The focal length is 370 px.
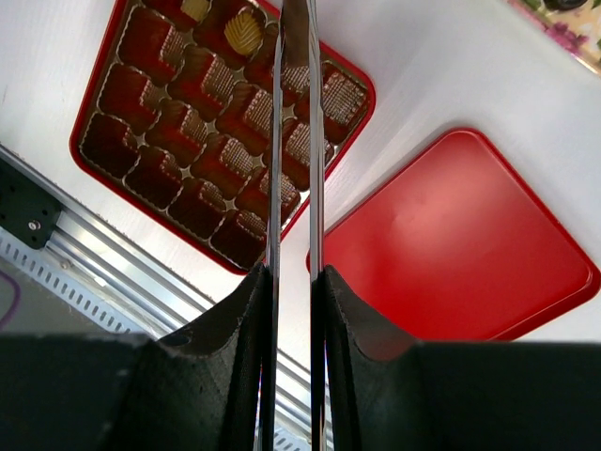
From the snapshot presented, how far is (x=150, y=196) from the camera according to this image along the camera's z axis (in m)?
0.304

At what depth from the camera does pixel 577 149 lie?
0.885 ft

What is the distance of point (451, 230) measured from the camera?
0.309 m

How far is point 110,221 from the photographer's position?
0.379m

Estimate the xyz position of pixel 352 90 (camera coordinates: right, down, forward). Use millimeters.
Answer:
(33, -87, 239)

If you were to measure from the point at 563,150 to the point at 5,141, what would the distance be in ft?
1.657

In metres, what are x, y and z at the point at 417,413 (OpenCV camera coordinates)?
(0.013, 0.021, 0.040)

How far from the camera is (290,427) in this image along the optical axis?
43.6 cm

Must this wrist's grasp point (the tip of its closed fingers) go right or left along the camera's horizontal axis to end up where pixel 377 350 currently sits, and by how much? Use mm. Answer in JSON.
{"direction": "right", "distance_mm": 17}

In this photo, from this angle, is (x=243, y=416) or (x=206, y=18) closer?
(x=243, y=416)

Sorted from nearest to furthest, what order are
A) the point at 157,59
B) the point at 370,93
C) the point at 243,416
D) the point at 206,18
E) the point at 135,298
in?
the point at 243,416 → the point at 370,93 → the point at 206,18 → the point at 157,59 → the point at 135,298

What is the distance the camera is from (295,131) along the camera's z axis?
26.4cm

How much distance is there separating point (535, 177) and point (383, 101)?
0.132 meters

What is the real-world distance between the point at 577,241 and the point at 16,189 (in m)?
0.528

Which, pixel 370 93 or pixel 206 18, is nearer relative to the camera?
pixel 370 93

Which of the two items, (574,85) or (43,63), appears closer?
(574,85)

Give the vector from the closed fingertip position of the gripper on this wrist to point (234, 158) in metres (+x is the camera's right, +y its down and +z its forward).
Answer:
(-0.049, -0.069, 0.133)

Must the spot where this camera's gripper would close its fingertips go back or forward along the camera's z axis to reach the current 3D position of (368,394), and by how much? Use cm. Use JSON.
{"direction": "back", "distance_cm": 9.7}

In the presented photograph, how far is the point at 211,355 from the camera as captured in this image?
0.190 ft

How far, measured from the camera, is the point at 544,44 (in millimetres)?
250

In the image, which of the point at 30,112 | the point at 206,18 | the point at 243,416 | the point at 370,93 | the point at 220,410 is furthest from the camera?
the point at 30,112

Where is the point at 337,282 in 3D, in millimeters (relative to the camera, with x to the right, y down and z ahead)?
(12, 19, 122)

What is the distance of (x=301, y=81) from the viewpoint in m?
0.261

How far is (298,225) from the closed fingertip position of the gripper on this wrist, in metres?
0.187

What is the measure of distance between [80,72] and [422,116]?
29.8 centimetres

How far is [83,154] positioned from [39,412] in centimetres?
31.8

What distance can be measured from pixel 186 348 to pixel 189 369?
0.025 m
